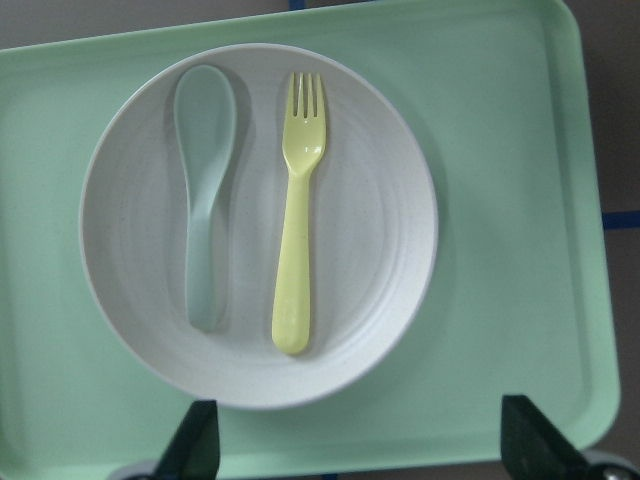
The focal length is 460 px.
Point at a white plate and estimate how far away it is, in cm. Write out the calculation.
Location: (374, 222)
Opposite edges: (259, 44), (259, 407)
Apparent span = 407 − 44 = 363 px
Real span ≈ 20.0 cm
Depth = focal length × real span / apparent span = 460 × 20.0 / 363 = 25.3 cm
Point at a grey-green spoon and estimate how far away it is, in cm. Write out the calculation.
Location: (205, 115)
Opposite edges: (205, 65), (205, 331)
Apparent span = 331 − 65 = 266 px
Real span ≈ 15.3 cm
Depth = focal length × real span / apparent span = 460 × 15.3 / 266 = 26.5 cm
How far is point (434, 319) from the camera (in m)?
0.275
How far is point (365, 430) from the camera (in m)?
0.277
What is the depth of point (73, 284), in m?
0.285
